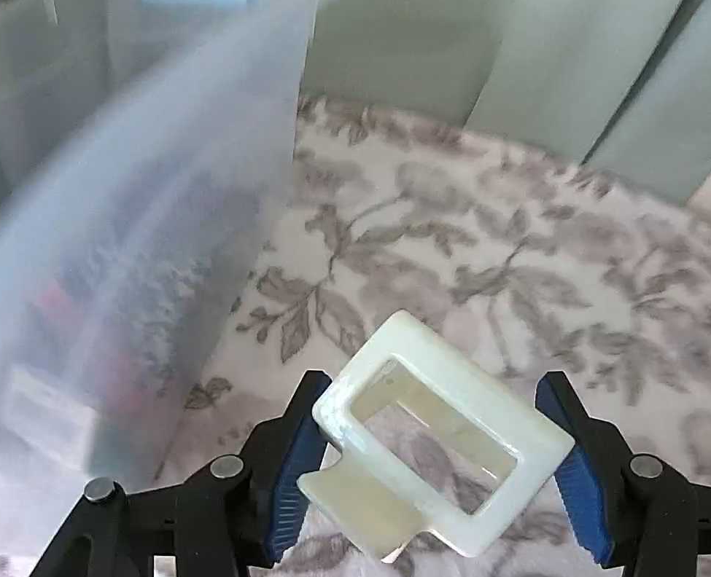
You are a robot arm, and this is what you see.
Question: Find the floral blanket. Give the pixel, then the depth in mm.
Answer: (507, 232), 305 mm

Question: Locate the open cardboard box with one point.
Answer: no open cardboard box visible

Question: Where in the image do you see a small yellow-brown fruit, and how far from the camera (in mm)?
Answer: not in view

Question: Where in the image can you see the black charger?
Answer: not in frame

